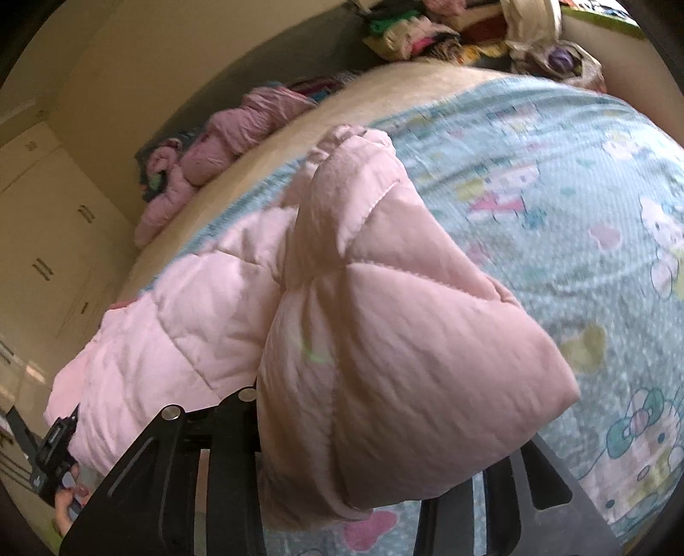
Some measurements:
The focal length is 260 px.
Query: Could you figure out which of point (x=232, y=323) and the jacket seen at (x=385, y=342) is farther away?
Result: point (x=232, y=323)
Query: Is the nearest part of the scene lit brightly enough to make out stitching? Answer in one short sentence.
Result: Yes, there is enough light to see the stitched seams on the nearest fabric.
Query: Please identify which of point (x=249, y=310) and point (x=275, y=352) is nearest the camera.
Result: point (x=275, y=352)
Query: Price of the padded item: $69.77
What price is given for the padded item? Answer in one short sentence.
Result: The price given is $69.77.
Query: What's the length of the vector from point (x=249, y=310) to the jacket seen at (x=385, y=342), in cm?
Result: 9.6
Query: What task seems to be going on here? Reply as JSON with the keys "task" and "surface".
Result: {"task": "handling or folding a padded pink item", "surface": "bed"}
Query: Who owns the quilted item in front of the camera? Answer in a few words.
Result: Can't tell from the photo.
